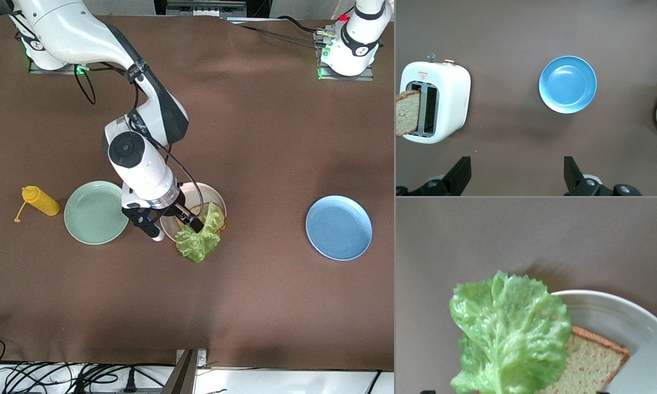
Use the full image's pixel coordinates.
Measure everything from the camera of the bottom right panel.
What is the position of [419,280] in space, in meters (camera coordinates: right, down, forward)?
(-0.123, -0.017, 0.316)

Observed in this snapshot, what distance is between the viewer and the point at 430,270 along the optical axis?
1.012ft

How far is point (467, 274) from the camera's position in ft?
0.965

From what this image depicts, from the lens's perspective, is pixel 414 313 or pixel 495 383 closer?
pixel 495 383

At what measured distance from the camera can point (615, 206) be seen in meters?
0.235

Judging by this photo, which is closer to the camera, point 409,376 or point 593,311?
point 593,311

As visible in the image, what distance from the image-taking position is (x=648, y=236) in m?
0.230

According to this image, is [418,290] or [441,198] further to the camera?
[418,290]

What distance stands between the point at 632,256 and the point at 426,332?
9.54 inches

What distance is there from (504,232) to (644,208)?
0.426 ft

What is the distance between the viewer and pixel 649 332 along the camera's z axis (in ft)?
0.749

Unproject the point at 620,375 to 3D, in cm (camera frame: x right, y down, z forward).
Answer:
(9.0, 7.5, 25.4)

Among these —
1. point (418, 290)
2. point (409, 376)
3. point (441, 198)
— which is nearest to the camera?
point (441, 198)

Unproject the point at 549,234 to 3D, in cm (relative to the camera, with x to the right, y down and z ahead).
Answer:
(2.1, -5.8, 25.8)

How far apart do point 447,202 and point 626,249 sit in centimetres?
18.7

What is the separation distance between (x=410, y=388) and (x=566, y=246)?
0.868 feet

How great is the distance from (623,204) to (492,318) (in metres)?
0.149

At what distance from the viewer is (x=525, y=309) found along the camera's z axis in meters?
0.228

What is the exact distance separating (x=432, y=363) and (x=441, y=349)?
24 mm

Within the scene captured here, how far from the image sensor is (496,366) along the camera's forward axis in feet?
0.753

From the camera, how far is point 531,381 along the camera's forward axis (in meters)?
0.237

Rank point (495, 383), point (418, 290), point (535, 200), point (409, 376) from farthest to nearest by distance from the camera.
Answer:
point (409, 376), point (418, 290), point (535, 200), point (495, 383)

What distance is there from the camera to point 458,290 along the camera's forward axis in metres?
0.249
